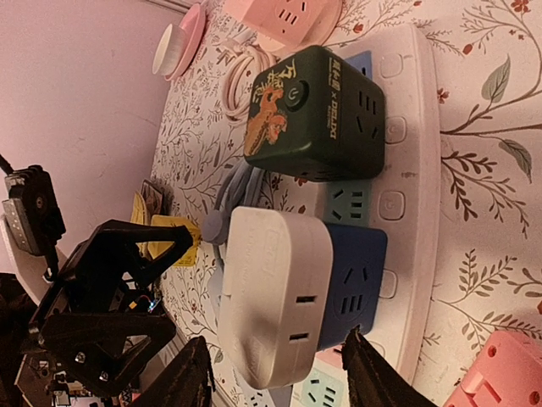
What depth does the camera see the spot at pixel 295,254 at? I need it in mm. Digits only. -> 83
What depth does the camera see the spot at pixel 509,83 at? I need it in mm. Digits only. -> 115
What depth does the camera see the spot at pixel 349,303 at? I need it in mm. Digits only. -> 126
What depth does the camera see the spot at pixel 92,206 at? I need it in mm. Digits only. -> 663
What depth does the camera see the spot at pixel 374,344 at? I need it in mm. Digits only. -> 139
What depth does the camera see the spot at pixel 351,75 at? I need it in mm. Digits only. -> 129
